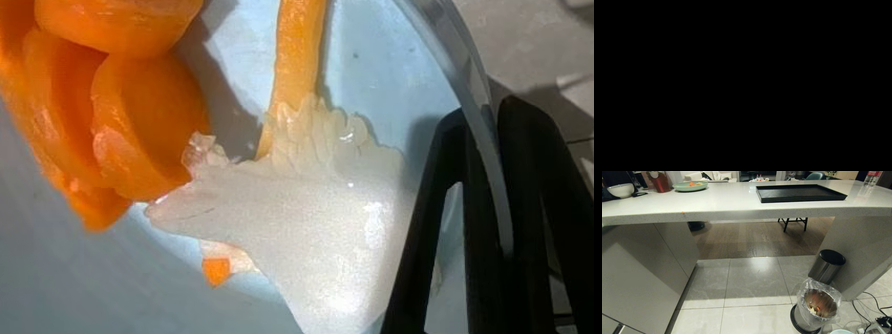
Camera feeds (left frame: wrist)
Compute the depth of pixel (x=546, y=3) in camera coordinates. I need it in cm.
It's roughly 60.8 centimeters from the lens.

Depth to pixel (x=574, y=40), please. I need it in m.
That's 0.611 meters.

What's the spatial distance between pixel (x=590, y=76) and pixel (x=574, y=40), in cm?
Looks like 3.9 centimeters.

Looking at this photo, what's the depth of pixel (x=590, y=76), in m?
Roughly 0.619 meters.

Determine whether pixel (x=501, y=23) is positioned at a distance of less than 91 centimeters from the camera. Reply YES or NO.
YES

